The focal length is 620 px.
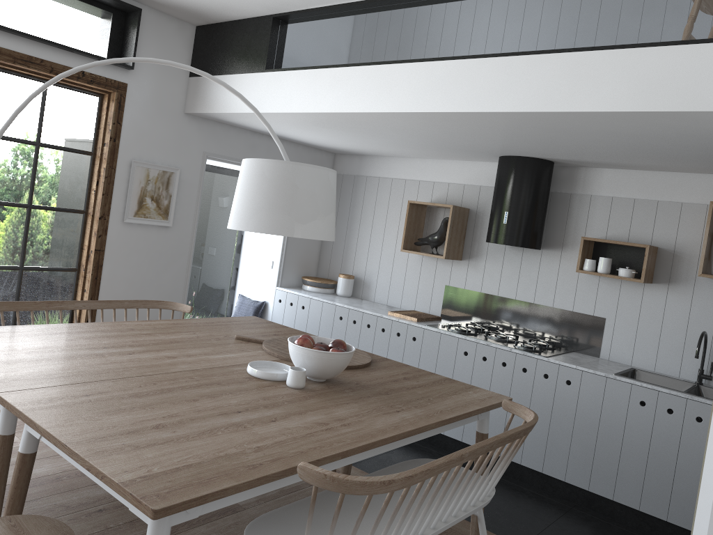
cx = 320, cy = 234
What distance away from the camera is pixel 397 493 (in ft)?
7.93

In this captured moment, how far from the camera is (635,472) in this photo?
12.5ft

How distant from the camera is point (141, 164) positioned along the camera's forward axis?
15.3 feet

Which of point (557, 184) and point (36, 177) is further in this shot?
point (557, 184)

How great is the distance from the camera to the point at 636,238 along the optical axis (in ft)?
14.6

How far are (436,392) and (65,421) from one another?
167 cm

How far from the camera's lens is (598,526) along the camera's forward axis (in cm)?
376

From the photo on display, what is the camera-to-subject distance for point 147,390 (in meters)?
2.32

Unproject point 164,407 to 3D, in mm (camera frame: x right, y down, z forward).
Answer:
(-548, 607, 2165)

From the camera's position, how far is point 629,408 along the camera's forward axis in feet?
12.7

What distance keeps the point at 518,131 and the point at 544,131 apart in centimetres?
16

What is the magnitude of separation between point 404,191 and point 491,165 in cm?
87

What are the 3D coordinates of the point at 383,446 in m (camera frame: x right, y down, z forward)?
(0.24, 0.80, 2.30)

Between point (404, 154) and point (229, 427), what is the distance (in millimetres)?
3901

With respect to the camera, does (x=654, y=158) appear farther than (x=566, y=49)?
Yes

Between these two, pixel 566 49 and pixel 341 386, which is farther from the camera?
pixel 566 49

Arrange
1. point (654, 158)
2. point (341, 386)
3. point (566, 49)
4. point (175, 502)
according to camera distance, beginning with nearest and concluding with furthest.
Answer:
point (175, 502) → point (341, 386) → point (566, 49) → point (654, 158)

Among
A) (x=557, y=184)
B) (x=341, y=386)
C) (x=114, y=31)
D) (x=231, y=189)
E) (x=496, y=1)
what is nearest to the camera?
(x=341, y=386)

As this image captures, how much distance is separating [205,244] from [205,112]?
166cm

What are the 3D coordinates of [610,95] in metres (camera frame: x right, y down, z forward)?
(1.32, -0.63, 2.80)

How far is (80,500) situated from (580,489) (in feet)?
10.1

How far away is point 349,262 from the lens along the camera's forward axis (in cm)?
612

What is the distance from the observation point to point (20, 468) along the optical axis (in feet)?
6.73
